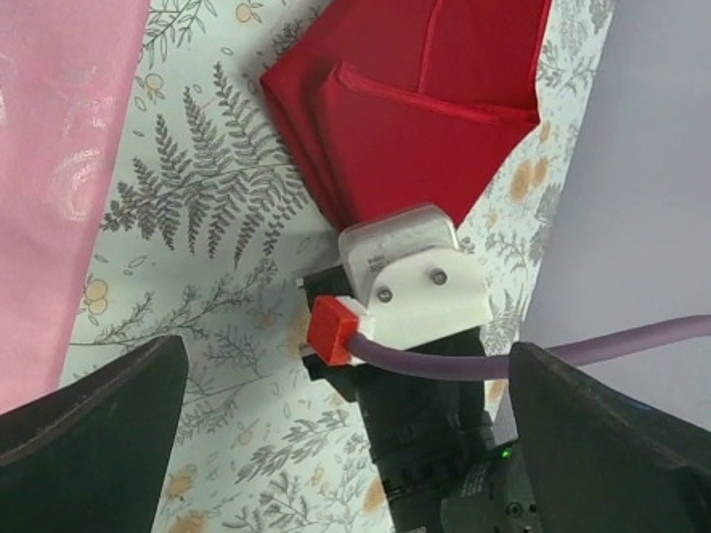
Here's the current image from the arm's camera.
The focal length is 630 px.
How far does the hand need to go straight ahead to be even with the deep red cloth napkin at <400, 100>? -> To be level with the deep red cloth napkin at <400, 100>, the gripper must still advance 24.7 cm.
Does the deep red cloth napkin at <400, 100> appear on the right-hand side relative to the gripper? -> Yes.
